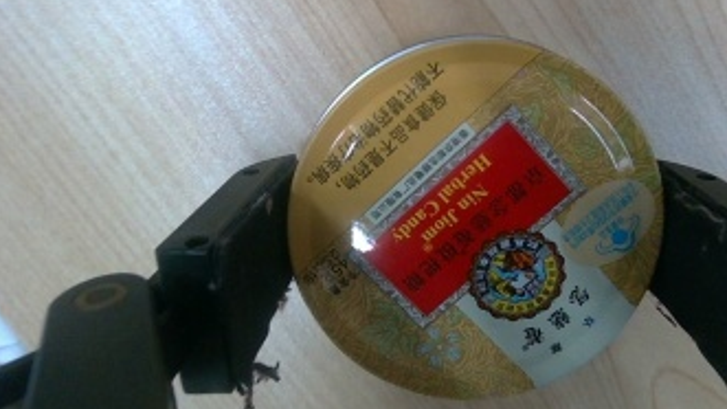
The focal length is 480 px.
Edge to edge, the round herbal candy tin at pixel x=475, y=205 spans 0.065 metres.
The camera sees the round herbal candy tin at pixel x=475, y=205 at a depth of 0.079 metres.
